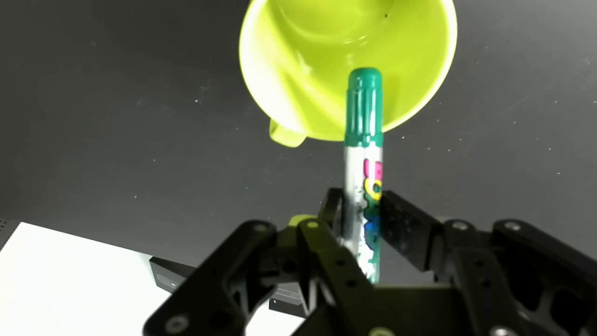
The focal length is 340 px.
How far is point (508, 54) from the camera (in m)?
0.236
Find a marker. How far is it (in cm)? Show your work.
Location: (364, 136)
Edge pixels: (345, 174), (382, 175)
Span in pixels = sqrt((382 - 345)^2 + (175 - 174)^2) = 37 px
Real span: about 1.6 cm
Distance from the camera = focal length * real span / span in pixels = 340 * 1.6 / 37 = 14.7 cm
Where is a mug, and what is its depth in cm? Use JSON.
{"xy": [309, 38], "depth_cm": 22.3}
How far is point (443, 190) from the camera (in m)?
0.345
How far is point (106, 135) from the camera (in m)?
0.307
